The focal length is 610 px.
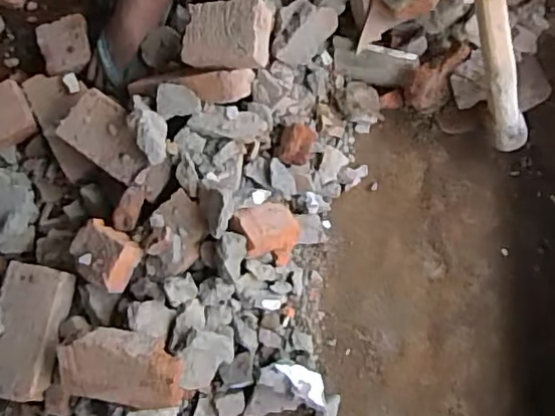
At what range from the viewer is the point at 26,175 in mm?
957

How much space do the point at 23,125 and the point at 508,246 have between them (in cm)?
74.8

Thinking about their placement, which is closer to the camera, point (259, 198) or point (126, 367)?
point (126, 367)

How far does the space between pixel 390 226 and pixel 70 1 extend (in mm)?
642

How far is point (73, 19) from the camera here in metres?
0.985

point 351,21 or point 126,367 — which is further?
point 351,21

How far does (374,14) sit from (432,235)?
0.342 meters

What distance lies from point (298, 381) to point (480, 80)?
1.612 feet

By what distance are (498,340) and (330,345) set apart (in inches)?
9.46

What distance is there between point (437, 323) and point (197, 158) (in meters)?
0.418

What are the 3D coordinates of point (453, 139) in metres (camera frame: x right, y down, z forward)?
(0.278, -0.108, 0.940)

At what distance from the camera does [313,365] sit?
33.62 inches

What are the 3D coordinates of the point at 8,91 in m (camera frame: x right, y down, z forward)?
(-0.404, -0.175, 0.944)

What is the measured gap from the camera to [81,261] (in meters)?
0.829

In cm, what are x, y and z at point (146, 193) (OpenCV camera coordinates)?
(-18.1, -2.0, 85.9)

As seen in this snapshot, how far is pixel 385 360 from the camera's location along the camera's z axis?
85.6 centimetres

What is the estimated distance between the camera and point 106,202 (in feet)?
2.977

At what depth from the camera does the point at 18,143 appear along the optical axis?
0.955 meters

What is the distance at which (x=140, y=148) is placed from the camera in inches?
34.38

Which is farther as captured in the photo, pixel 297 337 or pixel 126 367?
pixel 297 337

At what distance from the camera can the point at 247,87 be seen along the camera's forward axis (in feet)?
2.889
